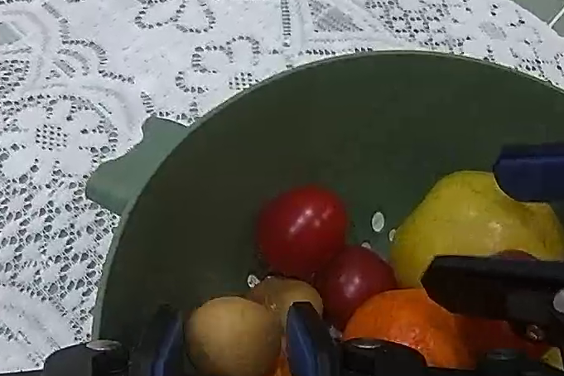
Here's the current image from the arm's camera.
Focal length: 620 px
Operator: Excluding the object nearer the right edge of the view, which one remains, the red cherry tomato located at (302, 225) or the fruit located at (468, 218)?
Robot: the red cherry tomato
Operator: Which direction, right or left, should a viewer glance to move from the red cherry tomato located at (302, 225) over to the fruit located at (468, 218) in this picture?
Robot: right
